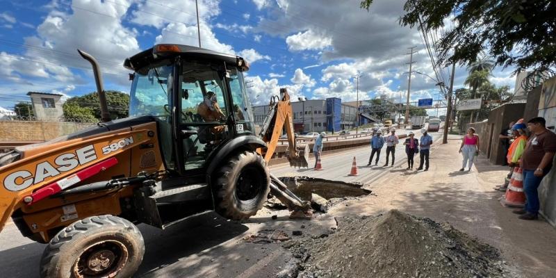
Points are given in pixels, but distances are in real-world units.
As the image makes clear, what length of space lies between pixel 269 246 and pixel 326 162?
9.79 meters

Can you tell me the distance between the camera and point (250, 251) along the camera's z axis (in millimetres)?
3398

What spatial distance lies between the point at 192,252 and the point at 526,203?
571cm

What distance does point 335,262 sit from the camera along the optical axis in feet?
9.34

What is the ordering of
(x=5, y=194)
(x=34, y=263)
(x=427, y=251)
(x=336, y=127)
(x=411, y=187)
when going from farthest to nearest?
(x=336, y=127) > (x=411, y=187) > (x=34, y=263) > (x=427, y=251) > (x=5, y=194)

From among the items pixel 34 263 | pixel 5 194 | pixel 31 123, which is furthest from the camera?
pixel 31 123

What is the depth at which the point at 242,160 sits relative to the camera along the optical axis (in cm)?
364

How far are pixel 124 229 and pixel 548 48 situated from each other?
274 inches

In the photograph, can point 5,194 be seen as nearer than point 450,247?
Yes

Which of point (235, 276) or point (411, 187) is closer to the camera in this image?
point (235, 276)

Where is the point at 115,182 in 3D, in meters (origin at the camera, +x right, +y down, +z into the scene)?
(-1.87, 0.50, 2.85)

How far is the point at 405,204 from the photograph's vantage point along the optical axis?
530 cm

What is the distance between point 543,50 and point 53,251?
24.9 ft

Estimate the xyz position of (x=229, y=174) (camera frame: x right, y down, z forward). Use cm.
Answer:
(-68, 50, 345)

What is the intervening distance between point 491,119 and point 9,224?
17288 mm

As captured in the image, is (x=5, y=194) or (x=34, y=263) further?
(x=34, y=263)

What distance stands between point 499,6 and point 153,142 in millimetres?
4763

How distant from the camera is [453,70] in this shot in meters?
22.8

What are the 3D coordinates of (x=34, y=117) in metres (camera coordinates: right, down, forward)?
(-18.22, -1.64, 18.61)

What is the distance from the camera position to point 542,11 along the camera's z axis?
378cm

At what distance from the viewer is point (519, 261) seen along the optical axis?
2.94m

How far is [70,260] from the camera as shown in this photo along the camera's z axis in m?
2.25

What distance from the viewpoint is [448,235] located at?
10.7 feet
